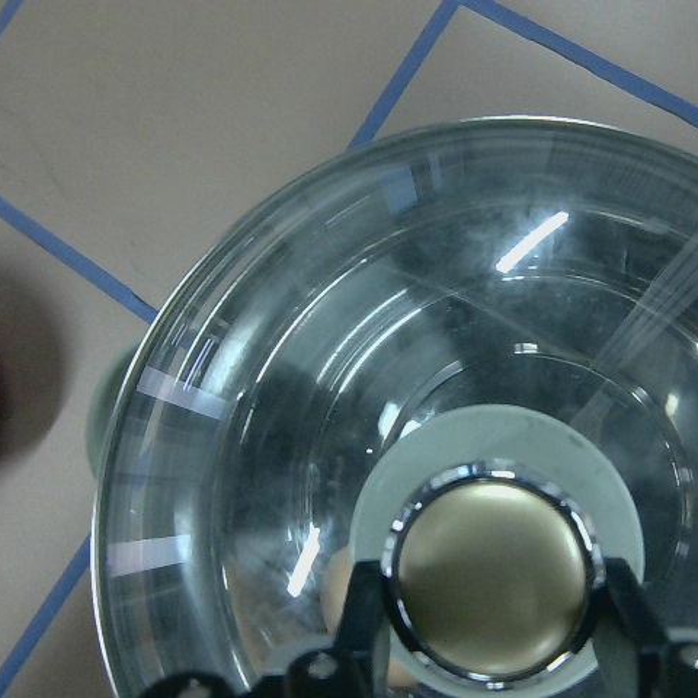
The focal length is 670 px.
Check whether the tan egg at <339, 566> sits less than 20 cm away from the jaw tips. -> Yes
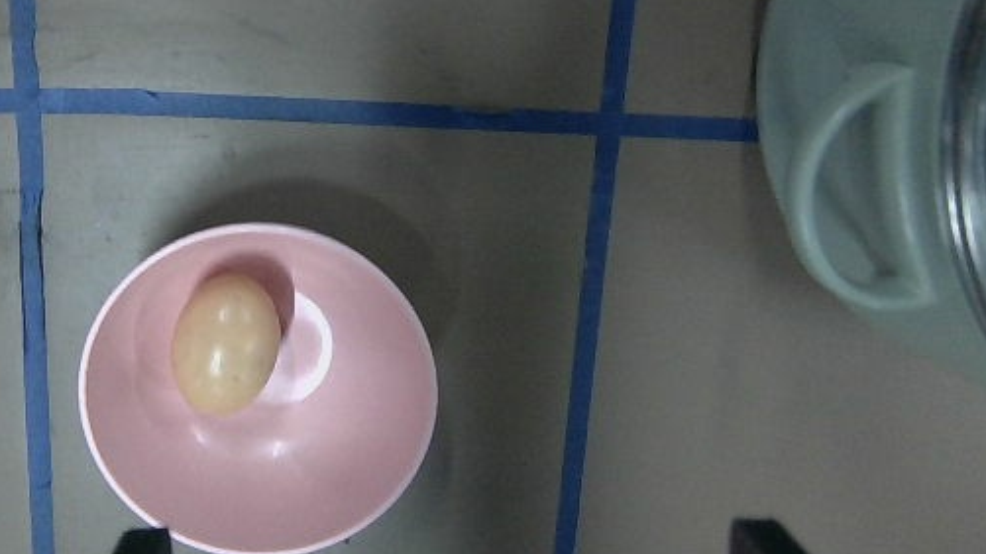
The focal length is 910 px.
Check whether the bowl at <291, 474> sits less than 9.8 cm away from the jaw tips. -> No
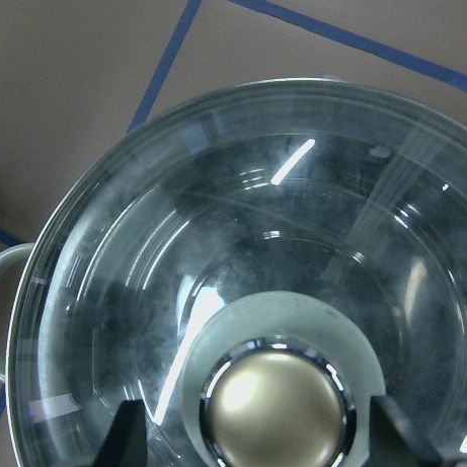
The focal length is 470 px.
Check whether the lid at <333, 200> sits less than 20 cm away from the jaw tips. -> Yes
